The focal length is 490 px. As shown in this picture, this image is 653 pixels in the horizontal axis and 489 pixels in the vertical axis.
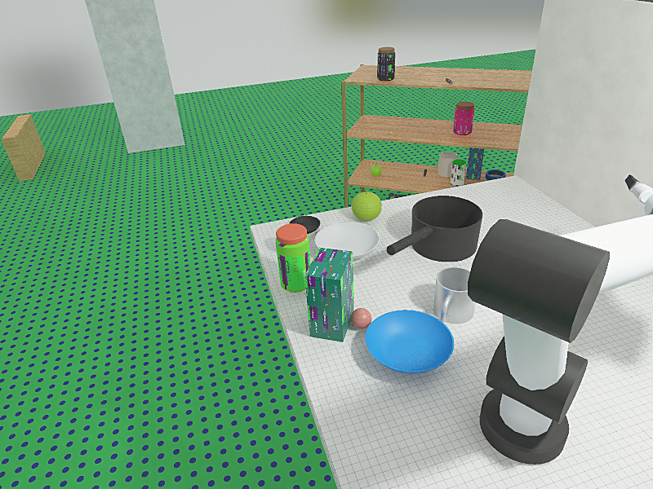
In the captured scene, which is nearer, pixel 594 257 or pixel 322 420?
pixel 594 257

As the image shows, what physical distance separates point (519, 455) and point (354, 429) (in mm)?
254

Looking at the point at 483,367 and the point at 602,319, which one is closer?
the point at 483,367

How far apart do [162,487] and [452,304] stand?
107.9cm

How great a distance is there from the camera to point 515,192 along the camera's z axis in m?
1.473

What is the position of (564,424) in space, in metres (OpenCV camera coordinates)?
(0.368, 0.279, 0.758)

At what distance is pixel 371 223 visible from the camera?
135.9 cm

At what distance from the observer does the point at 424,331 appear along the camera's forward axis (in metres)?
0.974

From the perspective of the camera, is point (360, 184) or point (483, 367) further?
point (360, 184)

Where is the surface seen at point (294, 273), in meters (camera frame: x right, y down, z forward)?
(-0.071, 0.064, 1.082)

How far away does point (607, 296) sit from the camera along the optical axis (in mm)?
1058

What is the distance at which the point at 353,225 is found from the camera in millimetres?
1299

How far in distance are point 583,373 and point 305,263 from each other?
1.897 ft

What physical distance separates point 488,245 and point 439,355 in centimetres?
46.2

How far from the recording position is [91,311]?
2.179 metres

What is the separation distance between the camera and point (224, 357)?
1.908 meters

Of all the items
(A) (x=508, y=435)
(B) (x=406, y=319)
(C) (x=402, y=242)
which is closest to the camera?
(A) (x=508, y=435)

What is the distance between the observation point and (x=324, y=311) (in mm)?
946

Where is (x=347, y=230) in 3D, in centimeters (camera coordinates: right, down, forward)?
(5.5, -3.8, 130.0)

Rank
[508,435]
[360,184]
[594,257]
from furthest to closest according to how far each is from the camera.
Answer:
[360,184]
[508,435]
[594,257]

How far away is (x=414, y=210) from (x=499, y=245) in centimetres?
74.4

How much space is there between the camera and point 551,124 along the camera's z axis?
1372mm

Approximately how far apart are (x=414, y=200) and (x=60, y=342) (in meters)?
1.563
